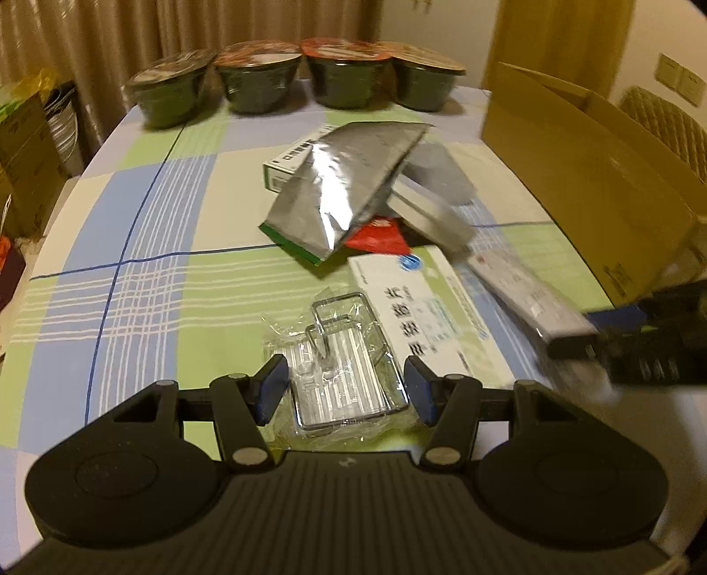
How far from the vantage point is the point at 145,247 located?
25.4 cm

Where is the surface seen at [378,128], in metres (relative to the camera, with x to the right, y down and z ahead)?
(0.029, -0.141, 0.282)

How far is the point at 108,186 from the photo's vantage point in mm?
311

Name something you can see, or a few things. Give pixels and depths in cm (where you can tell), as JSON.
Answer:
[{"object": "red packet", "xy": [377, 235], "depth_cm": 24.2}, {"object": "white medicine box", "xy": [423, 317], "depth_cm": 19.8}, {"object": "silver foil pouch", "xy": [348, 190], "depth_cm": 25.1}, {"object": "green-edged box", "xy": [292, 162]}, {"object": "remote", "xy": [525, 296], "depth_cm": 21.3}, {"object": "bagged wire hook rack", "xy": [343, 376]}]

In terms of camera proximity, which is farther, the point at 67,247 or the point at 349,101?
the point at 349,101

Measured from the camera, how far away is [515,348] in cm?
21.3

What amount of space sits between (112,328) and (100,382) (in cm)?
4.5

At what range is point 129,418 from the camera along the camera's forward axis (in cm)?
7.1

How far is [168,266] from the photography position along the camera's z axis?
243mm

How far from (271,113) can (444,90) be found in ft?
0.88

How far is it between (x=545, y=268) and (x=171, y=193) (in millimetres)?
382

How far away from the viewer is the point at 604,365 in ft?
0.42

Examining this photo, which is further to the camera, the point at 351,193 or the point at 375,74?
the point at 375,74

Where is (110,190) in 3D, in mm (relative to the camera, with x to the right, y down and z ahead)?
(-281, -108, 307)

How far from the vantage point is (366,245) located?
0.773 feet

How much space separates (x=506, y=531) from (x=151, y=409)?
3.70 inches

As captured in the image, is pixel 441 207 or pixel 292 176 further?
pixel 292 176

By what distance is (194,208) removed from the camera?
0.29m
